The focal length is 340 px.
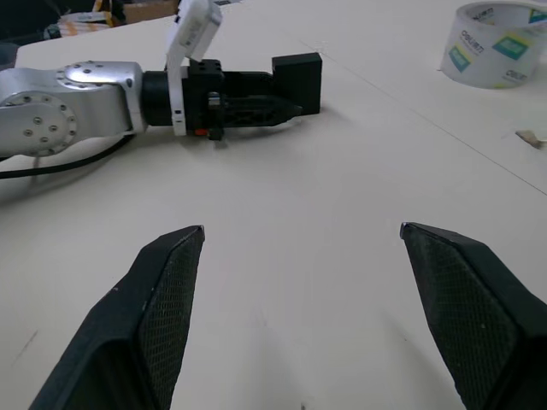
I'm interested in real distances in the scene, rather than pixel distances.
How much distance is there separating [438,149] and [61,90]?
0.31 metres

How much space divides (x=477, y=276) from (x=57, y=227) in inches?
10.48

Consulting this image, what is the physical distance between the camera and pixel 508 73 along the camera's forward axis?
34.4 centimetres

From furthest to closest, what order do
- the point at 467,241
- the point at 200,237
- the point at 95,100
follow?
1. the point at 95,100
2. the point at 200,237
3. the point at 467,241

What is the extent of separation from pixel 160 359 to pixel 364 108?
328 mm

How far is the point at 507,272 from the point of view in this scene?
68 millimetres

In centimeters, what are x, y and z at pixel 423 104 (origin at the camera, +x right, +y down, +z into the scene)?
(15.9, -10.3, 34.5)

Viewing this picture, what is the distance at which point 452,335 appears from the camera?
0.08 meters

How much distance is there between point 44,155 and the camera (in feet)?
0.91

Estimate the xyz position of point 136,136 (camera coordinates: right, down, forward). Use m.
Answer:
(-0.128, -0.066, 0.324)

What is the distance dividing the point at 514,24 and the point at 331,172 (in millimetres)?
282

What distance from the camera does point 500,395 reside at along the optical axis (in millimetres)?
62

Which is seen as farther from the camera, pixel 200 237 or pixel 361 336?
pixel 361 336

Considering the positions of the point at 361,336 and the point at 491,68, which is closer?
the point at 361,336

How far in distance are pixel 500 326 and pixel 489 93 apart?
1.240 ft

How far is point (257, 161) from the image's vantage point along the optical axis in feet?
0.95

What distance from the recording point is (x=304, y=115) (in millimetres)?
337

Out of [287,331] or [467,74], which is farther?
[467,74]

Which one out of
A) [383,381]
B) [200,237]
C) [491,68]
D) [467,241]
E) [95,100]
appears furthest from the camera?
[491,68]

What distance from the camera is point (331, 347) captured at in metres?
0.17

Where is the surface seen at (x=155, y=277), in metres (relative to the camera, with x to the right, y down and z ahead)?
(-0.023, 0.015, 0.068)

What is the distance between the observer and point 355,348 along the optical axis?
172 millimetres

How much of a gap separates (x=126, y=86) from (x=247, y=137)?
0.359 feet
